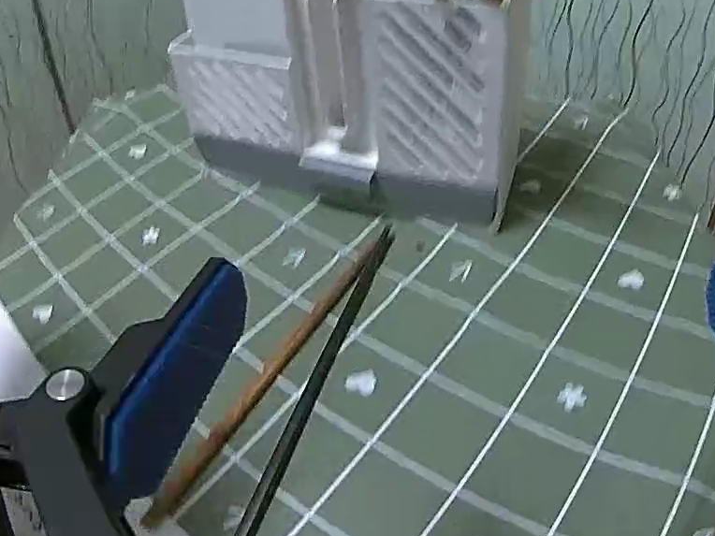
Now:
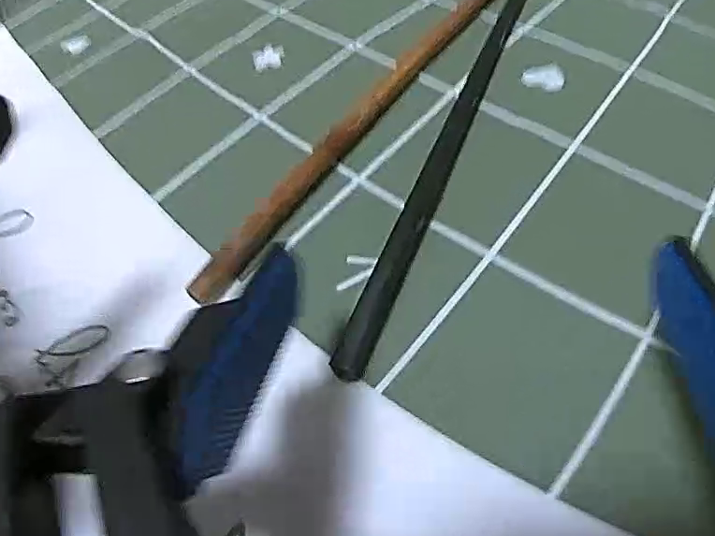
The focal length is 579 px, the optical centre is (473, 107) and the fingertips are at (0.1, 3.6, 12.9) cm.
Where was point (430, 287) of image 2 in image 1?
[275, 529]
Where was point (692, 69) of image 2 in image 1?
[477, 370]
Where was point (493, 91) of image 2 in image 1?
[324, 394]
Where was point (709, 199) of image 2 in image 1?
[459, 484]
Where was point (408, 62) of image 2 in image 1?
[270, 366]
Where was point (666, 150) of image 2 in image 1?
[437, 444]
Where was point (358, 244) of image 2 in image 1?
[235, 500]
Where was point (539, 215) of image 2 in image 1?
[340, 492]
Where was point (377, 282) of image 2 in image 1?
[245, 524]
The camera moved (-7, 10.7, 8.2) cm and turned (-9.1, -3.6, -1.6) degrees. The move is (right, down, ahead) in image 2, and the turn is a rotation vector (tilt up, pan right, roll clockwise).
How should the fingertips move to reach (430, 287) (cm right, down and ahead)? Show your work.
Match in image 1: (275, 529)
Lens distortion: too large to triangulate
Depth by eye ≈ 14.7 cm
Right of the camera = (x − centre x) × depth / focal length = (430 − 473) × 14.7 / 579 = -1.1 cm
Down from the camera = (y − centre y) × depth / focal length = (287 − 107) × 14.7 / 579 = 4.6 cm
Offset = (right, down, depth) − fingertips = (-1.1, 4.6, 14.7) − (0.1, 3.6, 12.9) = (-1.2, 1.0, 1.8) cm
Would closing now pinch that exact spot? maybe
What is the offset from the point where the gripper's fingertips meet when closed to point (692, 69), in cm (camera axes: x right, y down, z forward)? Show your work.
Match in image 1: (477, 370)
Lens distortion: too large to triangulate
Depth by eye ≈ 22.0 cm
Right of the camera ≈ 8.8 cm
Down from the camera ≈ -1.5 cm
Offset = (right, down, depth) − fingertips = (8.8, -1.5, 22.0) − (0.1, 3.6, 12.9) = (8.7, -5.1, 9.1) cm
Would closing now pinch that exact spot? no
